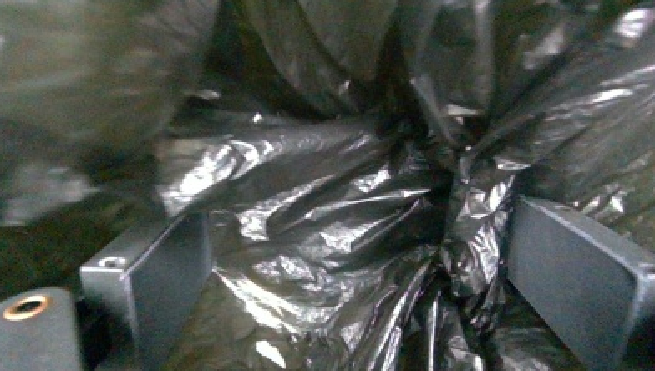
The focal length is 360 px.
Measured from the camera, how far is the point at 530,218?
0.088 metres

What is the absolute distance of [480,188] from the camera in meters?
0.092

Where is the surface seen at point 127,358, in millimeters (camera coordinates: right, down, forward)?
(-37, 32, 67)

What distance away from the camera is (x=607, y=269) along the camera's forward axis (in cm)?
6.8

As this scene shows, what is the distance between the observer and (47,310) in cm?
5.6

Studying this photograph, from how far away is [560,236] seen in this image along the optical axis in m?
0.079

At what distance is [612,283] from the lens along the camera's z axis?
6.7 cm

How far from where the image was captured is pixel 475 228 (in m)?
0.094

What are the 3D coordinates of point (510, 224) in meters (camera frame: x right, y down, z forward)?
(0.047, 0.010, 0.095)

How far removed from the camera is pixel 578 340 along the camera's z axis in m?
0.076

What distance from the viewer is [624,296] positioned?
0.065 meters

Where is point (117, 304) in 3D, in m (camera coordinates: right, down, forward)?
(-0.037, 0.021, 0.064)

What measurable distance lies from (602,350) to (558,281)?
15 millimetres
